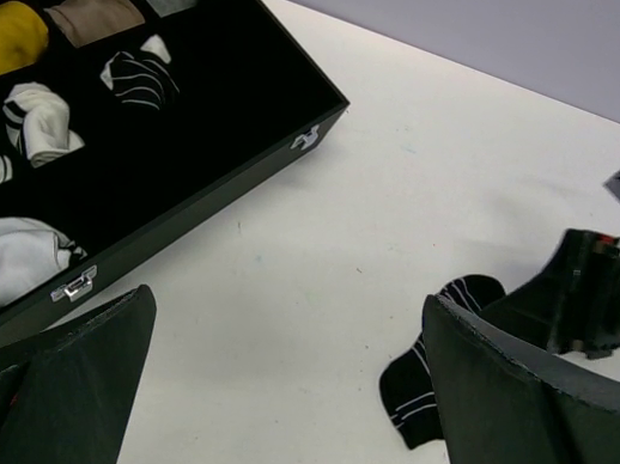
Operator: In the direction the gripper is pointing, how far off is the fabric near (8, 40)? No need to be exact.
Robot: ~10 inches
Operator: Sideways adjustment for the sock near (37, 113)? No need to be exact.
Robot: Left: 8 inches
Operator: so is the fabric near (8, 40) left of the tool tip or what
True or false?
Robot: True
Operator: What distance is the sock near (37, 113) from the camera at? No need to be exact.
Robot: ~14 inches
